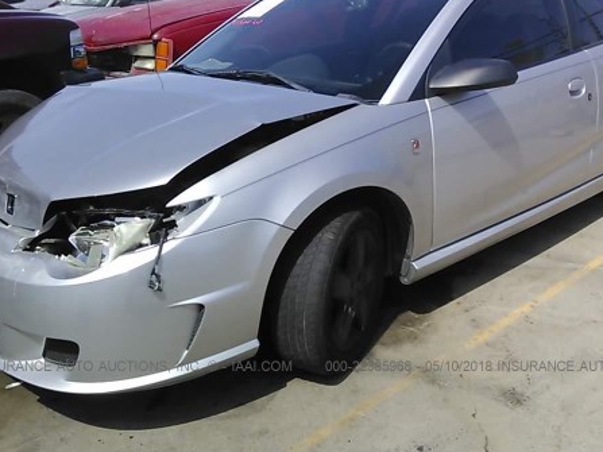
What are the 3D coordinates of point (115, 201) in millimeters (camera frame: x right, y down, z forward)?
(-657, -86, 2567)

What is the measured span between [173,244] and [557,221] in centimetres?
319

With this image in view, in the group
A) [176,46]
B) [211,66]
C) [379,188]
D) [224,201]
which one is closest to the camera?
[224,201]

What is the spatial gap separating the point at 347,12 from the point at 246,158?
140 cm

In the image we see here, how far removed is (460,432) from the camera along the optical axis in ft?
8.92

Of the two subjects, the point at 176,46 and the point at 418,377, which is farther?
the point at 176,46

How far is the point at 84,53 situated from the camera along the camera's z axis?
587cm

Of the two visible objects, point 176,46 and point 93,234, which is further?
point 176,46

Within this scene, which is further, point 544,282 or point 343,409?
point 544,282

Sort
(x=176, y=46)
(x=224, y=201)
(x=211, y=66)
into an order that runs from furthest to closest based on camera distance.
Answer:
(x=176, y=46), (x=211, y=66), (x=224, y=201)

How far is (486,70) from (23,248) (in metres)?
2.03

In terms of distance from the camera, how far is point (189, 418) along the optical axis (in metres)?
2.83

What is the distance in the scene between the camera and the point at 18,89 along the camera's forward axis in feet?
18.2

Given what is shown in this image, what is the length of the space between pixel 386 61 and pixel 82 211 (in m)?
1.52

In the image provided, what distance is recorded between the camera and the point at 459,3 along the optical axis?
11.3ft

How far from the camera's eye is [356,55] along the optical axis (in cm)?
337

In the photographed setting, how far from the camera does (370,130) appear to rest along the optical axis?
2.95m

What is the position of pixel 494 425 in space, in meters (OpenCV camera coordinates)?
(0.73, 0.76, 2.75)

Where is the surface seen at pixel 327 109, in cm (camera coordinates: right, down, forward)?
(11, -48, 296)

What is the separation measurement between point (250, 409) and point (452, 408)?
2.61 ft

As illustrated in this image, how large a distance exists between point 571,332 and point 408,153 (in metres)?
1.20

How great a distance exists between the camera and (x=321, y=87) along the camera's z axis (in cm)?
325

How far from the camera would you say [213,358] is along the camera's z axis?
2616 mm
